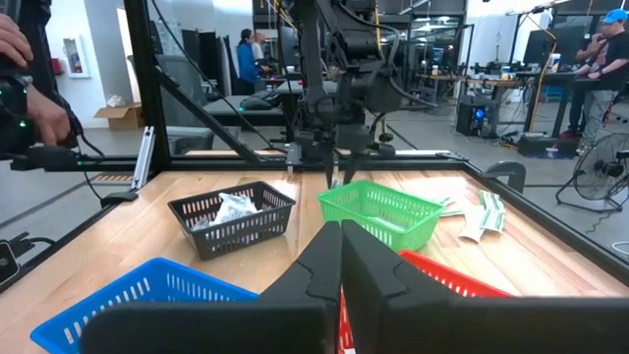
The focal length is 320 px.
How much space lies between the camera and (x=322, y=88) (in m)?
0.683

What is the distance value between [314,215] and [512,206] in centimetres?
36.6

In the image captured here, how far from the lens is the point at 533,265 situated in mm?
412

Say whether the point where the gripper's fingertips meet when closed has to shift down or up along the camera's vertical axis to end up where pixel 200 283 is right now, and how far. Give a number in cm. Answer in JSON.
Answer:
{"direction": "down", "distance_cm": 8.1}

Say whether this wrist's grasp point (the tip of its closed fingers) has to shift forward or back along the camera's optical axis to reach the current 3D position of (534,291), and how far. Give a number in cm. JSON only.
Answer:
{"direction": "forward", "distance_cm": 25.5}

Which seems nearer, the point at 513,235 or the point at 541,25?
the point at 513,235

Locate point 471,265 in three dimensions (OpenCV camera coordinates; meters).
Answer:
(0.205, 0.112, 0.412)

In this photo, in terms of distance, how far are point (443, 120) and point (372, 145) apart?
4.548m

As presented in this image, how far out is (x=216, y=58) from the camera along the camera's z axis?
322.4 cm

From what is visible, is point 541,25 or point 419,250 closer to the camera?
point 419,250

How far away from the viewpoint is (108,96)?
3.783 m

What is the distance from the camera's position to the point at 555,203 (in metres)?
2.556

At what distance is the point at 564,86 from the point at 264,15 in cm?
330.7

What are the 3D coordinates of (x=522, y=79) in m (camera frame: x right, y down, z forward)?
(2.258, -1.075, 3.420)

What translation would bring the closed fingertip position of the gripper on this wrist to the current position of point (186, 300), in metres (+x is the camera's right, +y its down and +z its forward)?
(-0.136, 0.101, 0.203)

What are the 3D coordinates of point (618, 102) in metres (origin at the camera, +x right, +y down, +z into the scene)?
(2.778, -0.690, 2.881)

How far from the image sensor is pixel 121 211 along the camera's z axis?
55.7 centimetres

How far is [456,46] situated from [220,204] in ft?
13.739

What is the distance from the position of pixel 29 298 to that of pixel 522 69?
4240 mm

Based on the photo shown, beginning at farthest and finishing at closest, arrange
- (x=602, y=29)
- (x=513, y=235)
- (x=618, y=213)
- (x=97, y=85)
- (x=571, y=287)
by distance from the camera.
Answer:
1. (x=97, y=85)
2. (x=602, y=29)
3. (x=618, y=213)
4. (x=513, y=235)
5. (x=571, y=287)

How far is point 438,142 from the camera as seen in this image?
12.336 feet

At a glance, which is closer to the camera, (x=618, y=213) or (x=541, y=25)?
(x=618, y=213)

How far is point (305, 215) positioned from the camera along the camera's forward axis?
21.53 inches

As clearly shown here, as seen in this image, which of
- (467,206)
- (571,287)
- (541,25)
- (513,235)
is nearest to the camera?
(571,287)

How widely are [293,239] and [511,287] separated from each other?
28.4 centimetres

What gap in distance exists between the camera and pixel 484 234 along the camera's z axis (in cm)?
48.7

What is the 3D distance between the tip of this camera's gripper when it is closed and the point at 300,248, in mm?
351
